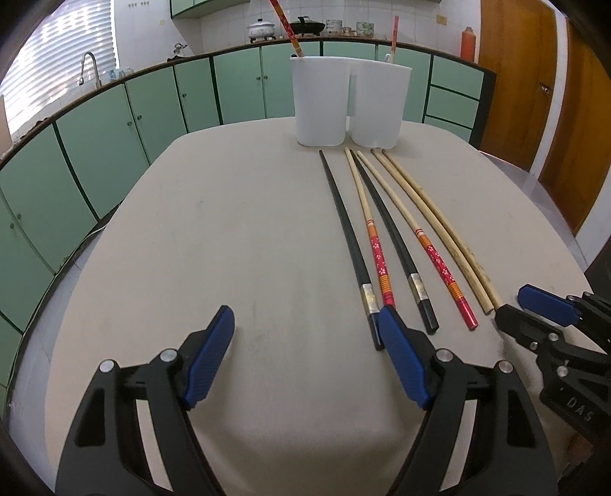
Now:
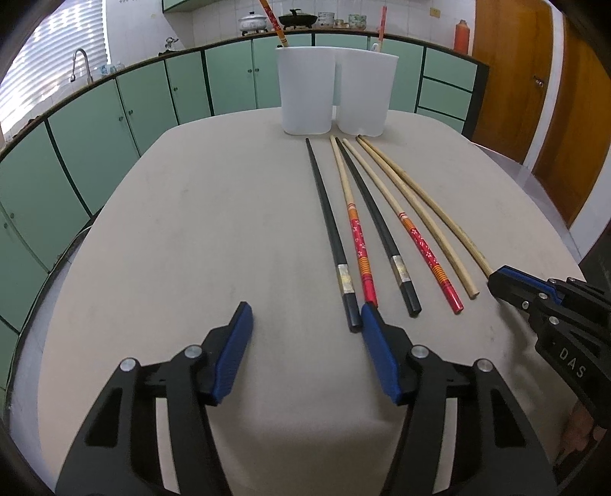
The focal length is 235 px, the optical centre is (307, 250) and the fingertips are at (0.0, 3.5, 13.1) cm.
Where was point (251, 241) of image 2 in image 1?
[271, 257]
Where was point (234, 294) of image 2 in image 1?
[254, 310]
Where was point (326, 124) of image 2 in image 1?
[340, 135]
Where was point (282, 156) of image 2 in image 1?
[296, 168]
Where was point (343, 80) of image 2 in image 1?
[358, 91]
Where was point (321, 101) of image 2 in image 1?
[336, 113]
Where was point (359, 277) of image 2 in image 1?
[381, 295]
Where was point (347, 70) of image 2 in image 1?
[362, 82]
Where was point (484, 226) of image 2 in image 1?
[496, 241]
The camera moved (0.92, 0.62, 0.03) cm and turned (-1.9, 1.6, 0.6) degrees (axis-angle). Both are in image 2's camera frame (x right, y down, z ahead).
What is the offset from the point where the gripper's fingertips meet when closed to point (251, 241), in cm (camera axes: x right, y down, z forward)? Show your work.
Match in image 1: (271, 257)
Lens distortion: small
Corrected for the turn = (271, 257) rotated by (1.9, -1.6, -0.6) degrees = (264, 250)
Disparity in x = 264 - 251 = 13 px
Pixels from centre = 264 - 307 = -43 px
Depth = (focal length × move right - pixels from centre × move ahead) / disparity = (235 × 0.92 - (-43) × 0.03) / 13 = (216.2 - (-1.29)) / 13 = 217.49 / 13 = 16.7 cm
Right of the camera = (x - centre x) × depth / focal length = (251 - 307) × 16.7 / 235 = -4.0 cm
Down from the camera = (y - centre y) × depth / focal length = (241 - 250) × 16.7 / 235 = -0.6 cm
From the fingertips = (right, down, depth) - fingertips = (-4.0, -0.6, 16.7) - (0.0, 3.5, 13.1) = (-4.0, -4.1, 3.6) cm
Between the fingers? no
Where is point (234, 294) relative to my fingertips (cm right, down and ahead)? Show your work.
Match in image 1: (254, 310)
Lens distortion: too large to triangulate
Depth ≈ 13.3 cm
Right of the camera ≈ -4.3 cm
Down from the camera ≈ 2.6 cm
From the fingertips = (right, down, depth) - fingertips = (-4.3, 2.6, 13.3) - (0.0, 3.5, 13.1) = (-4.3, -0.9, 0.2) cm
Between the fingers? maybe
